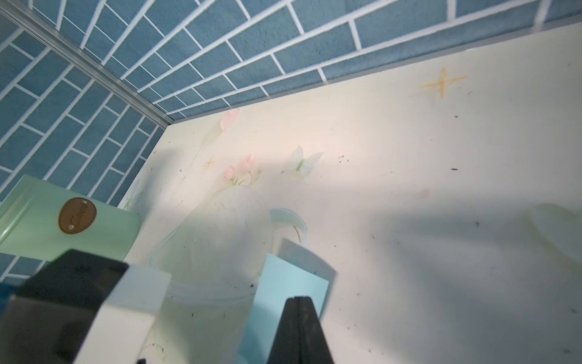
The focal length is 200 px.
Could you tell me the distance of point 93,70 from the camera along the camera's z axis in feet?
1.641

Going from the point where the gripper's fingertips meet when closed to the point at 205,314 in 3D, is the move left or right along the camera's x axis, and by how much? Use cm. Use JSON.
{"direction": "left", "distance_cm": 9.2}

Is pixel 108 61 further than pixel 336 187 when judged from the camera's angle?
Yes

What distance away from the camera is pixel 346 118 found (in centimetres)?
23.2

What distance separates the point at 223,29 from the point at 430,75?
28.5 cm

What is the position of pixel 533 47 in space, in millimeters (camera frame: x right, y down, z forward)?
(190, -105, 162)

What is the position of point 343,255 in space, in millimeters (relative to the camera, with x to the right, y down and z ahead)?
(40, 51, 165)

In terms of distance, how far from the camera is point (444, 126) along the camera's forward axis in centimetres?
17.1

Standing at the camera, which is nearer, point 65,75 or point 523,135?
point 523,135

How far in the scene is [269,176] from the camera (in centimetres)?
25.6

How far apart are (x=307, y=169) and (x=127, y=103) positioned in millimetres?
627

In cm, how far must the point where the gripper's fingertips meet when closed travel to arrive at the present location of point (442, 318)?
9.2

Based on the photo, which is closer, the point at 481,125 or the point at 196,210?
the point at 481,125

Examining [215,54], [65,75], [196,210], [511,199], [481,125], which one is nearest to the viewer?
[511,199]

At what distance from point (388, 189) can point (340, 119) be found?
0.103 m

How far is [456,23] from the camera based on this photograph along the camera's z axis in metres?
0.201

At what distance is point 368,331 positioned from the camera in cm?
13.5

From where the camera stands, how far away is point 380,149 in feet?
0.628

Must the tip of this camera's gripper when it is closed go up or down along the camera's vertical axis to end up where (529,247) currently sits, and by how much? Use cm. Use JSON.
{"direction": "up", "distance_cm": 2.0}

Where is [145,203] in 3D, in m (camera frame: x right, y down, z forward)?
(-0.305, 0.029, 0.420)

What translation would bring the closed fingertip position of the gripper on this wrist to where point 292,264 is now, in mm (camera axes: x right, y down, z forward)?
(-1, 8, 73)

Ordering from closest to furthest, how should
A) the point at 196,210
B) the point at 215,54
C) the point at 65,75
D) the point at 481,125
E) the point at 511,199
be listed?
the point at 511,199 → the point at 481,125 → the point at 196,210 → the point at 215,54 → the point at 65,75

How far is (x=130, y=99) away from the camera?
22.10 inches

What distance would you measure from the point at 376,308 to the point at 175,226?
302 millimetres

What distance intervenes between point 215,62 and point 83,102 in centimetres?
40.8

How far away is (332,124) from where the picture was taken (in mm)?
239

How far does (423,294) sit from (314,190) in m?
0.118
